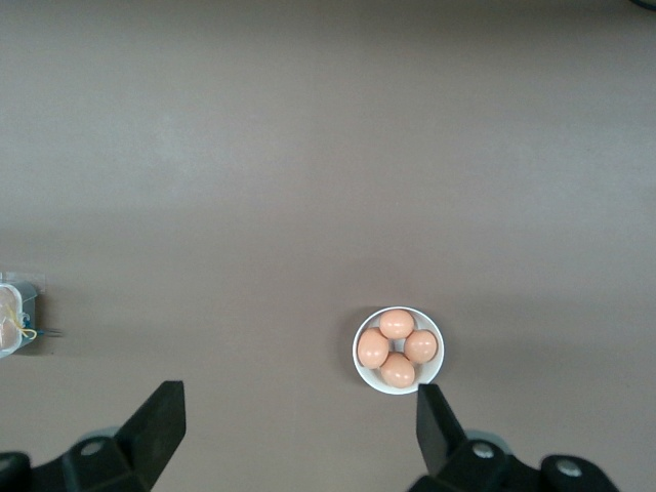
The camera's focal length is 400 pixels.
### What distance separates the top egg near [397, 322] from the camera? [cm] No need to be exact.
~51 centimeters

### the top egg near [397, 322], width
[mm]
~43 millimeters

